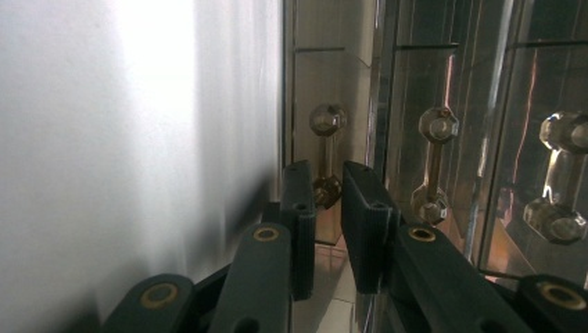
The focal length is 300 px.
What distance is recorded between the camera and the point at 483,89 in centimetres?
7.8

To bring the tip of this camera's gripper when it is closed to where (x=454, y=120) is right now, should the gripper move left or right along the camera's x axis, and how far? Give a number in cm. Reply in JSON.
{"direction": "right", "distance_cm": 3.3}

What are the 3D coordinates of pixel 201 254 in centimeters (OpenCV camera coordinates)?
(-2.1, 2.0, 6.8)

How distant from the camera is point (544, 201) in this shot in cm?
7.7

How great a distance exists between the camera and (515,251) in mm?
83

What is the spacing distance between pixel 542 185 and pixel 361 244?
51 mm

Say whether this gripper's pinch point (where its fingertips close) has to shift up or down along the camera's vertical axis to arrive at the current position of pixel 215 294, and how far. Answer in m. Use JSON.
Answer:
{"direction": "down", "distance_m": 0.018}

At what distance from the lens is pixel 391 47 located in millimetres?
83

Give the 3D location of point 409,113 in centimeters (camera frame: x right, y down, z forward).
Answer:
(3.3, -1.5, 8.4)

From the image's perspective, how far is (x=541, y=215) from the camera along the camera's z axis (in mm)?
76

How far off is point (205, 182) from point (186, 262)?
0.017 metres

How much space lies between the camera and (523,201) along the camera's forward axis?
0.080 m

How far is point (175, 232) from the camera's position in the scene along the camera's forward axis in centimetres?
5.8

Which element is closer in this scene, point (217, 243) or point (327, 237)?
point (217, 243)

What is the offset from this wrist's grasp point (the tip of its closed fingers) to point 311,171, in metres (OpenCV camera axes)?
(-0.004, -0.005, -0.021)

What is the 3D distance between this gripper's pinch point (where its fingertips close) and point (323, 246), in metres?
0.023

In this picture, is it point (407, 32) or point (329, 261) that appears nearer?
point (407, 32)

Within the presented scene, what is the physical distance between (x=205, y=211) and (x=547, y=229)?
0.272 ft

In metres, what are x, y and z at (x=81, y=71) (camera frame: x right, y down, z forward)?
(-0.031, -0.014, 0.044)

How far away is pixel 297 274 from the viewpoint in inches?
2.70

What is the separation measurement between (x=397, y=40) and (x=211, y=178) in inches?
2.40

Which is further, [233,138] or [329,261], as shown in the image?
[329,261]

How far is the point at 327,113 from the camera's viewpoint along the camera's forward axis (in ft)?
0.289

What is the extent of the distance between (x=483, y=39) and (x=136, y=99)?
8.1 centimetres

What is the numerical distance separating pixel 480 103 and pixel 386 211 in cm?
4.0
